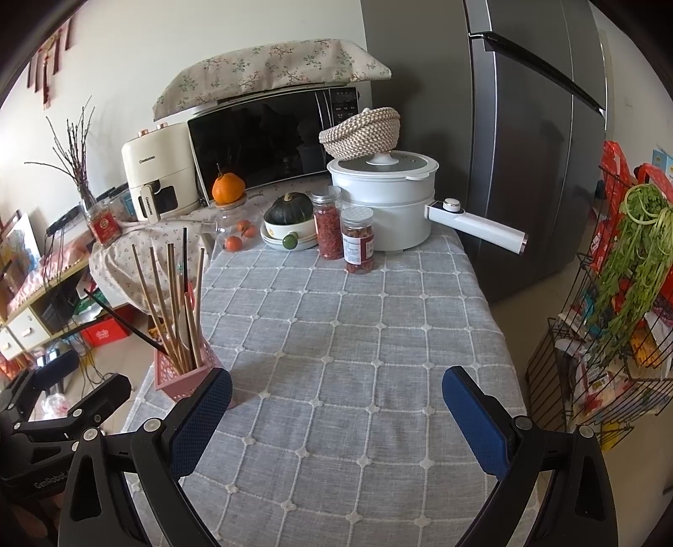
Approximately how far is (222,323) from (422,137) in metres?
0.697

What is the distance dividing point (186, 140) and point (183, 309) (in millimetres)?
611

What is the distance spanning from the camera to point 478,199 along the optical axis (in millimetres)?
516

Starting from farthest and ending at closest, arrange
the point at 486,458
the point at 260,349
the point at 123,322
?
the point at 260,349 → the point at 123,322 → the point at 486,458

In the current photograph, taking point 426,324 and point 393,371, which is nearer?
point 393,371

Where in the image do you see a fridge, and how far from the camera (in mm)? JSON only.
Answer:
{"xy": [526, 147], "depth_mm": 421}

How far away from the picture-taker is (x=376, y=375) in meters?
0.333

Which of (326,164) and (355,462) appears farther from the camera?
(326,164)

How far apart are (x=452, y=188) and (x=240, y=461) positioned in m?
0.719

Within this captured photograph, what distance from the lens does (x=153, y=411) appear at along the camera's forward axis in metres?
0.298

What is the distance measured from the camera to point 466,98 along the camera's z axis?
0.402 m

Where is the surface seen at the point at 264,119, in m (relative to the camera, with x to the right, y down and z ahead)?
(-0.182, -0.436, 0.513)

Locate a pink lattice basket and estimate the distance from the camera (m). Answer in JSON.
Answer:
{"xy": [177, 381], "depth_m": 0.235}

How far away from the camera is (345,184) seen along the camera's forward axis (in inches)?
17.90

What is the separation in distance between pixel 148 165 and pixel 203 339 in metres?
0.589

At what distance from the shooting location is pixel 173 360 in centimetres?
27.6

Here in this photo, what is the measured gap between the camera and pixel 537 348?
1.683 ft

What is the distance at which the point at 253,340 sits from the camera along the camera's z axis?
0.400 metres

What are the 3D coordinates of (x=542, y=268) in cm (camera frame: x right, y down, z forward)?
(79.7, -10.9, 77.6)
